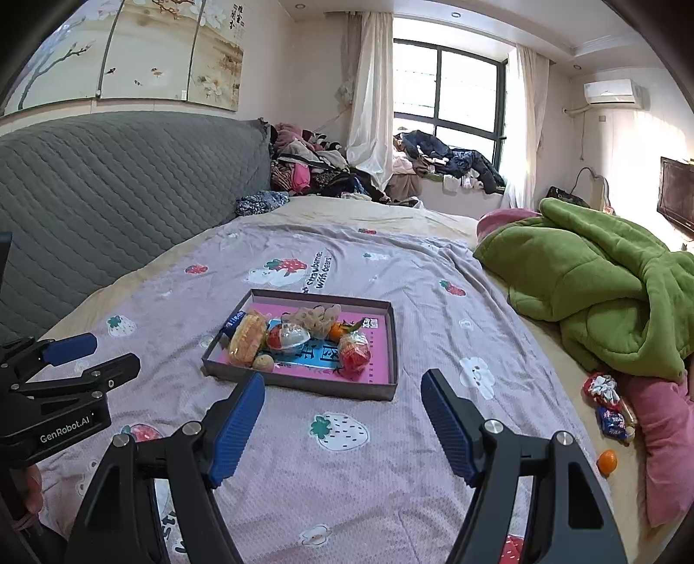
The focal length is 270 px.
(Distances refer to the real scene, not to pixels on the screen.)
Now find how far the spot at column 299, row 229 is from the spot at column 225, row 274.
About 16 inches.
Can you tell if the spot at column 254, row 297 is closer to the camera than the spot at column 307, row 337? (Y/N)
N.
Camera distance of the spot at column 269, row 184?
About 66 inches.
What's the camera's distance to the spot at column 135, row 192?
About 25 inches.
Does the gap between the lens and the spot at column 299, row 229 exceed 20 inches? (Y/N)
Y.
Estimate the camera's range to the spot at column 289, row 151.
About 69 inches.
